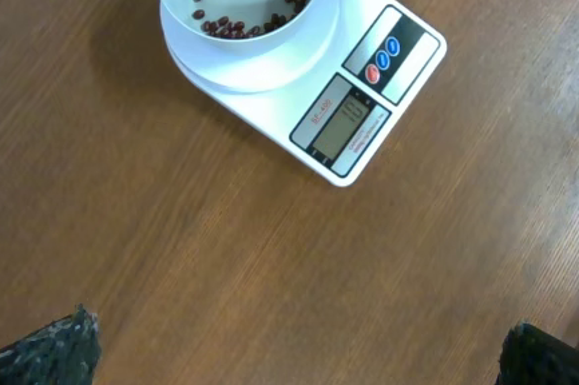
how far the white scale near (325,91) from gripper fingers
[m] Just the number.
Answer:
0.28
